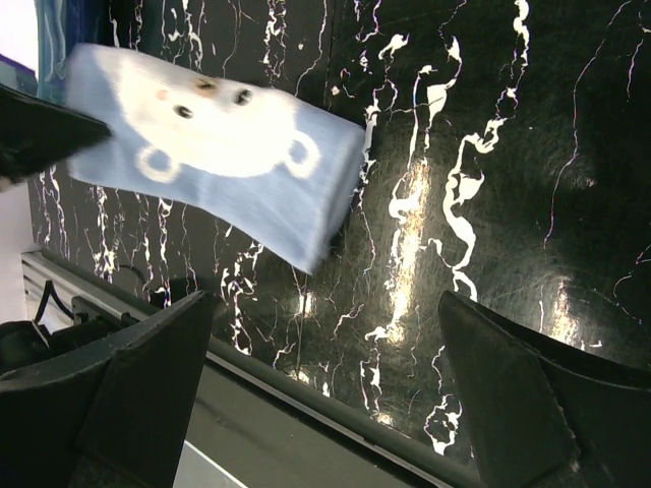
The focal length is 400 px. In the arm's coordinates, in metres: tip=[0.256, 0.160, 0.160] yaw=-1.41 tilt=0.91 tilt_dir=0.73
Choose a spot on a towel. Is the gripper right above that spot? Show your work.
Towel: pixel (240, 151)
Where the gripper would land: (453, 250)
Offset right in the picture: about -0.154 m
Offset up in the picture: about 0.071 m
Picture right, in the arm's axes = (cos(yaw), sin(yaw)) = (cos(-1.41), sin(-1.41)) = (0.160, -0.987)
Picture up, in the arm's axes = (-sin(yaw), cos(yaw)) = (0.987, 0.160)
Move = offset right * picture right + offset up * picture up = -0.154 * (0.160, -0.987) + 0.071 * (0.987, 0.160) = (0.045, 0.163) m
Goal = tip + move = (0.256, 0.160) + (0.045, 0.163) = (0.301, 0.323) m
Length of the move = sqrt(0.045^2 + 0.163^2) = 0.169 m
Lined up (within 0.02 m)? 0.169 >= 0.02, so no
